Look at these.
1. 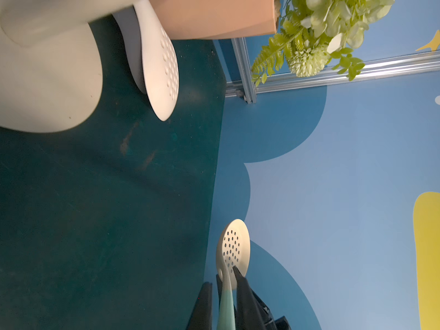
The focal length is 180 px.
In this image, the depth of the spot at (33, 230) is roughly 156 millimeters.
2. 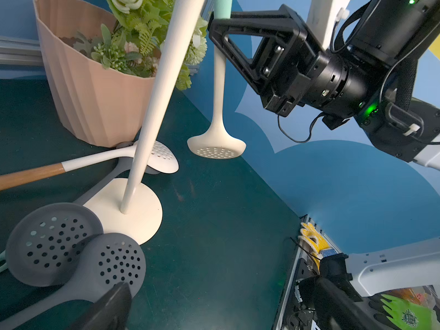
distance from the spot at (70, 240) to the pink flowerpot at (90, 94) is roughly 210 millimeters
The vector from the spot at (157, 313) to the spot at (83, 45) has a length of 405 millimeters.
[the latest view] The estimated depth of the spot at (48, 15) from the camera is 312 millimeters.
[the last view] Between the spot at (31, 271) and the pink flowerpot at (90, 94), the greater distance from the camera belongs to the pink flowerpot at (90, 94).
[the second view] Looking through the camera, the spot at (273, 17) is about 181 millimeters away.
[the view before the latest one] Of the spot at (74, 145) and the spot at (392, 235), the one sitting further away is the spot at (392, 235).
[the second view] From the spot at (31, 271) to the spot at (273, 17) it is 380 millimeters.
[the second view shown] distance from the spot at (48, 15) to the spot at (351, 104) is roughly 462 millimeters
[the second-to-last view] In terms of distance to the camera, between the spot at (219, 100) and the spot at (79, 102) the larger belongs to the spot at (219, 100).
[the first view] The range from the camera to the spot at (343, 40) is 240 millimeters.
